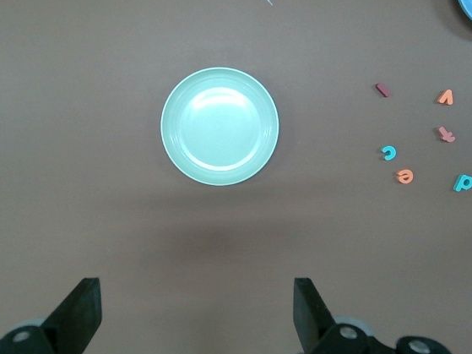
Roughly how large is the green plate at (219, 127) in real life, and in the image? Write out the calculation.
Actual size ≈ 19.7 cm
Edges: (160, 126), (278, 126)
Apparent size = 278 - 160 = 118 px
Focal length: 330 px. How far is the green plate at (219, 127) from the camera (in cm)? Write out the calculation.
Depth = focal length × actual size / apparent size = 330 × 19.7 / 118 = 55.1 cm
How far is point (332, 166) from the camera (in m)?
0.574
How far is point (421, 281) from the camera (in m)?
0.594
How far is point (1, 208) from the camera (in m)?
0.598
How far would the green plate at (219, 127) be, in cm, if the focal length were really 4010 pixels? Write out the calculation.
Depth = focal length × actual size / apparent size = 4010 × 19.7 / 118 = 669.5 cm
